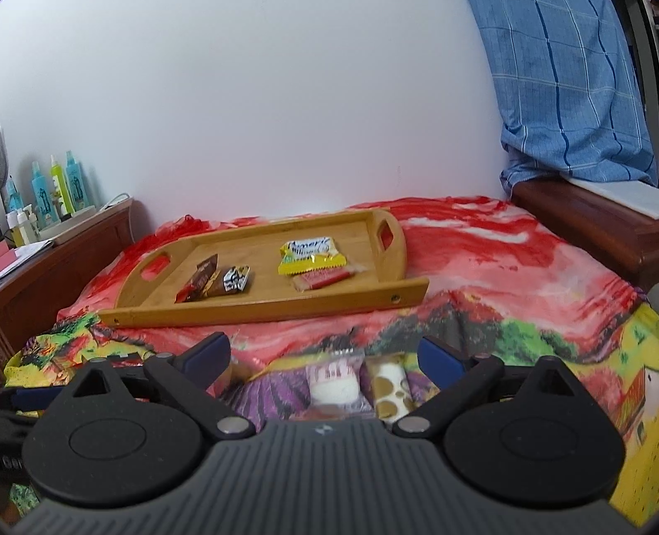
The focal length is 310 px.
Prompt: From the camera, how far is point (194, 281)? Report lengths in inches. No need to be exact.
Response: Maybe 14 in.

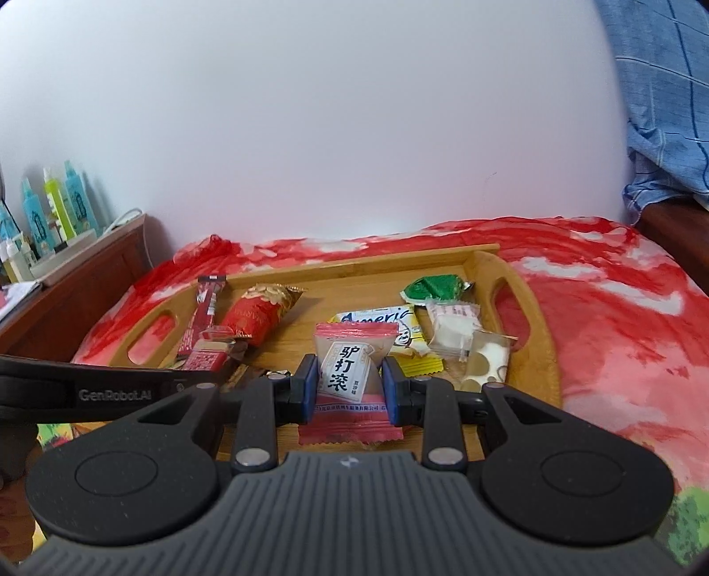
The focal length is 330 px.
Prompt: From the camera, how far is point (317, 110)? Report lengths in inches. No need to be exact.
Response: Maybe 19 in.

